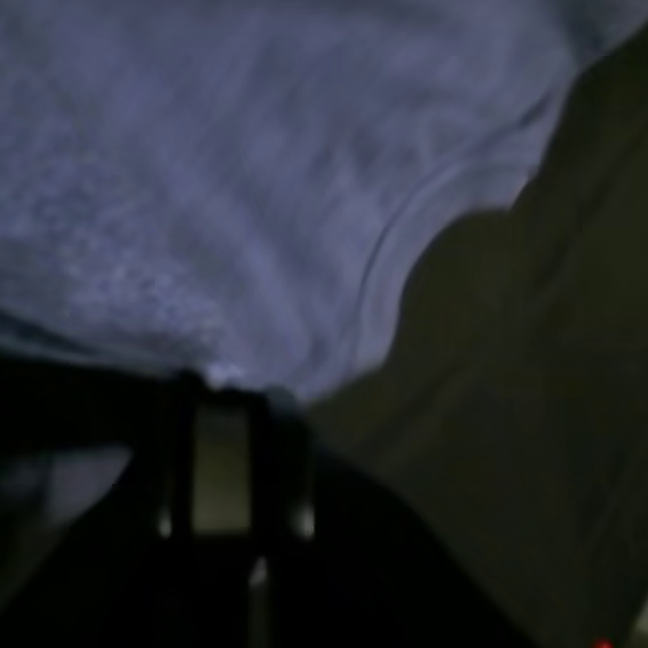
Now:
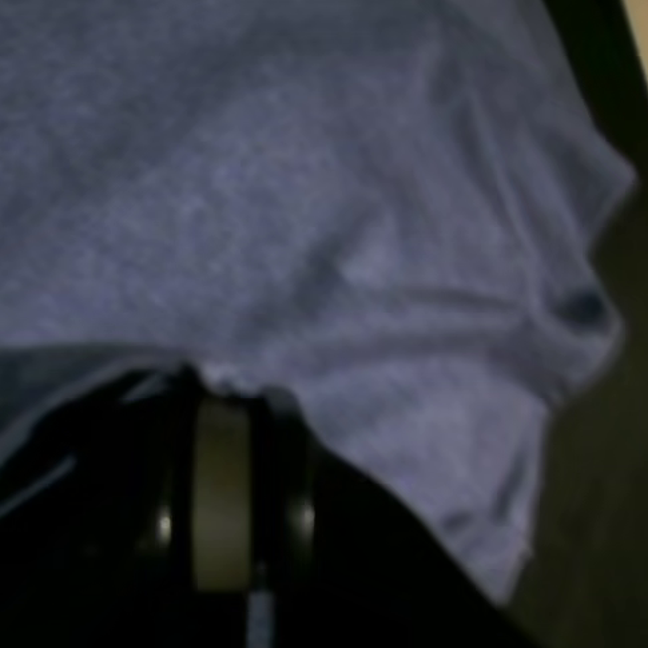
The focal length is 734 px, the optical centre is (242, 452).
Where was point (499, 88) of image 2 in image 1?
out of view
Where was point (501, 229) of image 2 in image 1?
out of view
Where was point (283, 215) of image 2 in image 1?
out of view
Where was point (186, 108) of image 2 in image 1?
out of view
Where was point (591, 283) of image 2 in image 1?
out of view
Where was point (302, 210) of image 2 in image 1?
out of view
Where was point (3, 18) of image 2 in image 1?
out of view
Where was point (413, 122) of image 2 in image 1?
out of view
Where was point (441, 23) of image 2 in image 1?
out of view
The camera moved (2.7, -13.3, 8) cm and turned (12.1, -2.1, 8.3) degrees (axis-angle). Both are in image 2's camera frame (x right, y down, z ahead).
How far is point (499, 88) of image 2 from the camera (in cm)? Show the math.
Match in image 1: out of view, so can't triangulate
Estimated depth ≈ 30.8 cm
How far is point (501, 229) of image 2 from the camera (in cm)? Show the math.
Match in image 1: out of view, so can't triangulate
Estimated depth ≈ 32.3 cm
